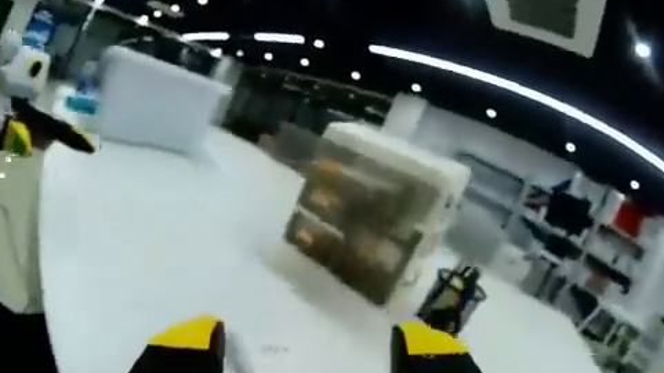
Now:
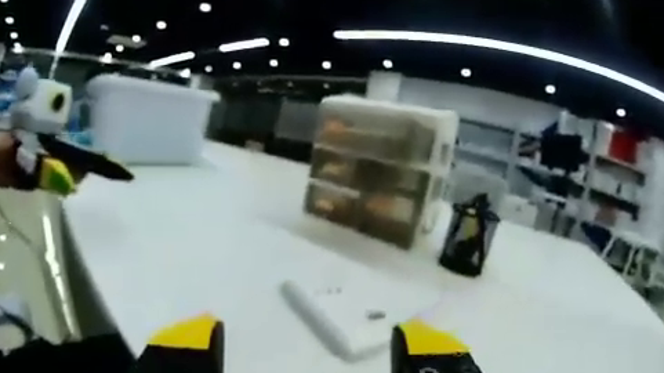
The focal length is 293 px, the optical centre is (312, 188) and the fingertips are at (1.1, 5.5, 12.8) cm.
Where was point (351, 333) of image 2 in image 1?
out of view
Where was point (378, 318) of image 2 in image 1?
out of view
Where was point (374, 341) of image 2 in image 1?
out of view
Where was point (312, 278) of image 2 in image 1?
[263, 326]
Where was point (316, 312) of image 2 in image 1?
[249, 372]
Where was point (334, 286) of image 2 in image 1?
[280, 344]
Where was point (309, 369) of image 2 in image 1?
out of view
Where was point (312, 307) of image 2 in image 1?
[247, 364]
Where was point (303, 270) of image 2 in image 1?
[258, 312]
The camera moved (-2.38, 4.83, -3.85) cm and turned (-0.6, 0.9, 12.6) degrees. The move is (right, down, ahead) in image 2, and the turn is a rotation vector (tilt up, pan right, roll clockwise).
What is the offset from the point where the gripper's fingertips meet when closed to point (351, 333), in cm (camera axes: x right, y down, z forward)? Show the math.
Match in image 1: out of view, so can't triangulate
Depth by eye: about 21.5 cm
Right of the camera: about 3.2 cm
Down from the camera: about 11.7 cm
Offset = (right, down, depth) - fingertips = (3.2, 11.7, 21.5) - (1.1, 5.5, 12.8) = (2.1, 6.2, 8.7) cm
Between the fingers? no
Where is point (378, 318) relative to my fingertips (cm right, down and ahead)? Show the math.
Match in image 1: out of view, so can't triangulate
Depth by eye: about 24.4 cm
Right of the camera: about 6.1 cm
Down from the camera: about 11.9 cm
Offset = (right, down, depth) - fingertips = (6.1, 11.9, 24.4) - (1.1, 5.5, 12.8) = (5.0, 6.4, 11.6) cm
Between the fingers? no
